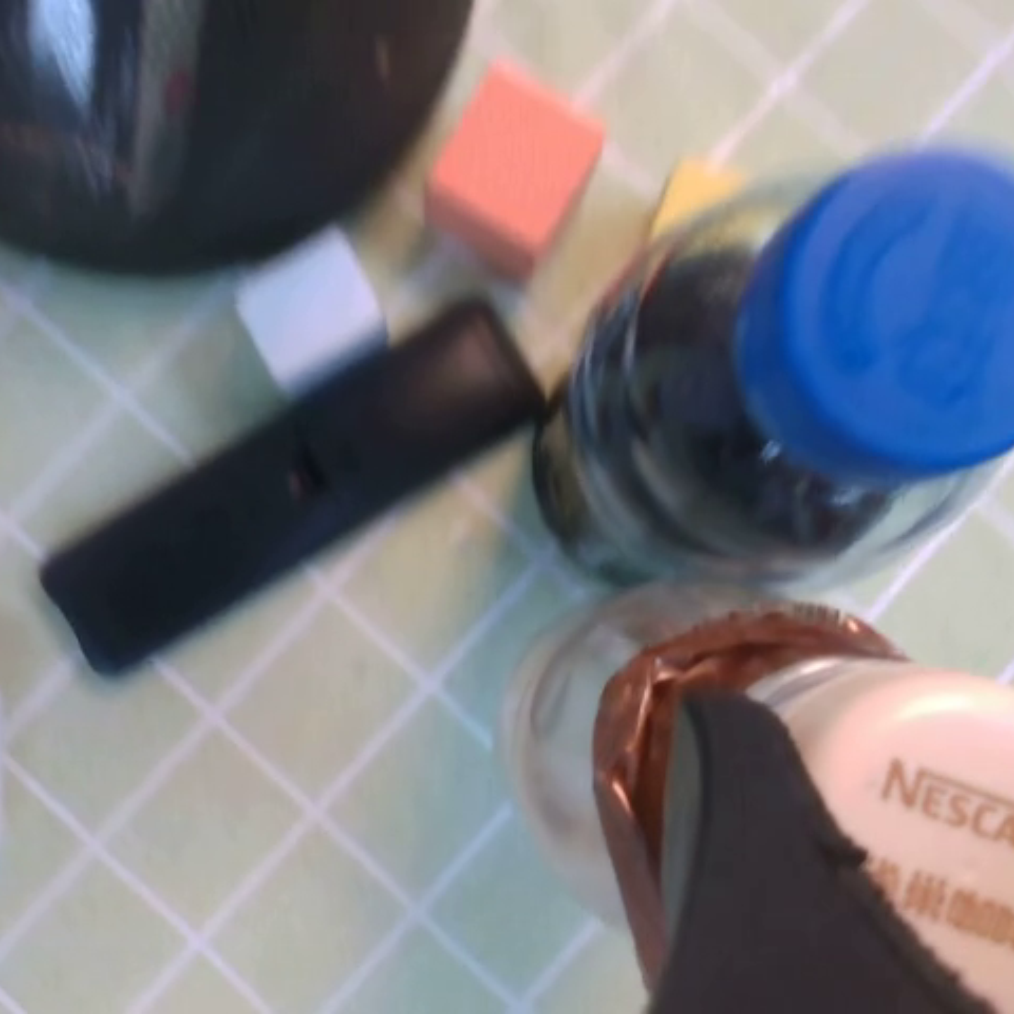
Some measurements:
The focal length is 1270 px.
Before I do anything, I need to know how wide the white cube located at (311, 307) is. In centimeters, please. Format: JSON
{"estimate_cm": 3.3}

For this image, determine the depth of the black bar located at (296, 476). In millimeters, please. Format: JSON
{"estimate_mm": 348}

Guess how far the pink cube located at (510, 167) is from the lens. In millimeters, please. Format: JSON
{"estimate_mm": 330}

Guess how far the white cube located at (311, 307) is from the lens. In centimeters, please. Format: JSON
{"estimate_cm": 33.0}

